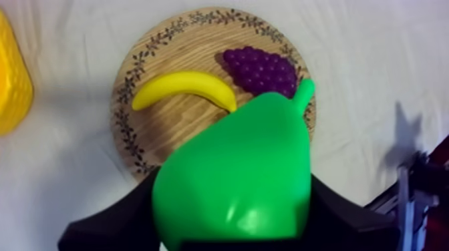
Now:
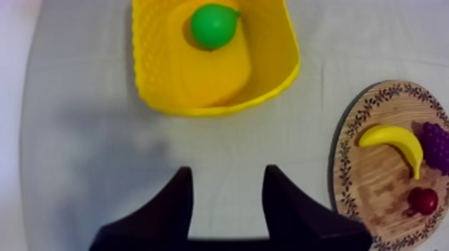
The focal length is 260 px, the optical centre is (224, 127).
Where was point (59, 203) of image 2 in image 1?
out of view
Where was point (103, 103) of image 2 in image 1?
out of view
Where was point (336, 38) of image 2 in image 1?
[97, 2]
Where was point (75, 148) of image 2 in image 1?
out of view
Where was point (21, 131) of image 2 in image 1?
out of view
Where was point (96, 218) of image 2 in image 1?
out of view
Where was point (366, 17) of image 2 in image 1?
out of view
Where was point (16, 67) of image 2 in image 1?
out of view
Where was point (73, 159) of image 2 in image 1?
out of view
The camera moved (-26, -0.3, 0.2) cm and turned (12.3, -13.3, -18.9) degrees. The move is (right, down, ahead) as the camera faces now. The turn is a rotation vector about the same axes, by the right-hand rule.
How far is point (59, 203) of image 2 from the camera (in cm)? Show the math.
In image 1: out of view, so can't triangulate
Depth ~ 36.3 cm
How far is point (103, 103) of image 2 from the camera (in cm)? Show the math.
In image 1: out of view, so can't triangulate
Depth ~ 38.6 cm
